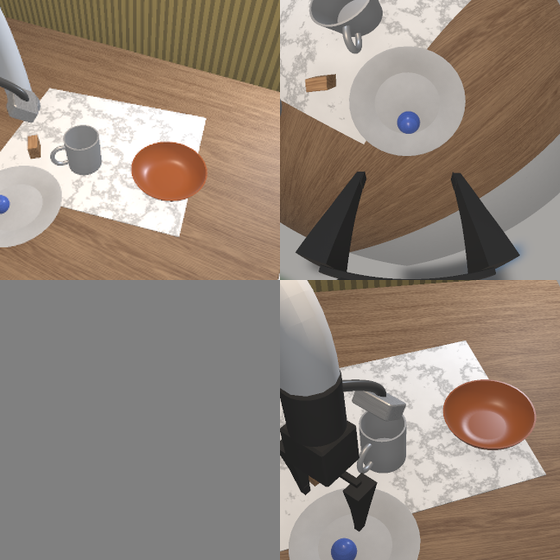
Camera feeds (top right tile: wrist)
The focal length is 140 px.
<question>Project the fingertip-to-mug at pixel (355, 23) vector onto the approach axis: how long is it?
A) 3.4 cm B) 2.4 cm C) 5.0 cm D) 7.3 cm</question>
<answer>D</answer>
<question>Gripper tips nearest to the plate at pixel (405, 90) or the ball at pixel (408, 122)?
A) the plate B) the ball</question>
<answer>B</answer>
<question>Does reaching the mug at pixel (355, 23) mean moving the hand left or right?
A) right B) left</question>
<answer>B</answer>
